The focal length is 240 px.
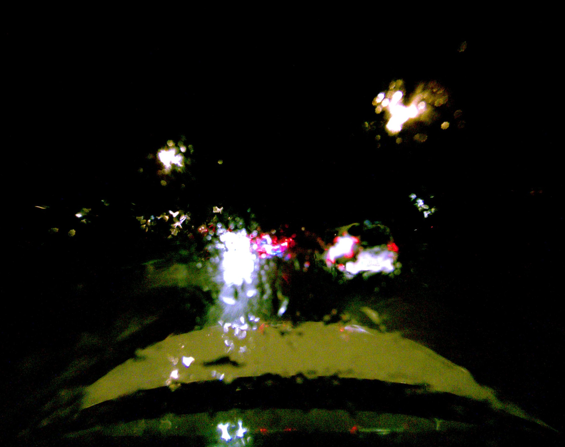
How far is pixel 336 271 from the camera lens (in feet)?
22.7

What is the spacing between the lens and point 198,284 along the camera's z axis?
8044mm

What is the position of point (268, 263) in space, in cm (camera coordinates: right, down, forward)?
(-74, 206, 1243)

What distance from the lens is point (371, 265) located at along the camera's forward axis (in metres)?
6.33

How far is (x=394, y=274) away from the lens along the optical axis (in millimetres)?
5705

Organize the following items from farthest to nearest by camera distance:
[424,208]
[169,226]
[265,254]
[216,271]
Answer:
1. [424,208]
2. [169,226]
3. [265,254]
4. [216,271]

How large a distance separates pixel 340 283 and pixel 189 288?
4.02 meters

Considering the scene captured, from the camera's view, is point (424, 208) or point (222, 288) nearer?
point (222, 288)

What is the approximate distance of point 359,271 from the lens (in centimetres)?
629

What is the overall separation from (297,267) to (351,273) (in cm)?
643

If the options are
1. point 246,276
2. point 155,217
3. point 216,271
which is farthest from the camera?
point 155,217

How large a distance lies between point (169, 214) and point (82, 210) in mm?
16921

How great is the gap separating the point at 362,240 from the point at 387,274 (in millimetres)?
1085

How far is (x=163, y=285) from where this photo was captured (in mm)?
8204

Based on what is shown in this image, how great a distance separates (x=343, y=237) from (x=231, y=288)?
376cm

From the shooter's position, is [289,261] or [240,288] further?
[289,261]

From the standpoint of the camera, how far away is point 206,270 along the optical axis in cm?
1198

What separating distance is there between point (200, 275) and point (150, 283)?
217cm

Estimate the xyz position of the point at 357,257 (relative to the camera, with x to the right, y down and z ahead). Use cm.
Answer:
(200, 89, 632)

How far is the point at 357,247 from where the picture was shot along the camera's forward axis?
6.32 meters

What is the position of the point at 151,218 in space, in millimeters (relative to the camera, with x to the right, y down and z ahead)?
(-10314, -374, 18490)

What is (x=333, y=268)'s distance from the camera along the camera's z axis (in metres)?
7.37

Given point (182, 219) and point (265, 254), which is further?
point (182, 219)
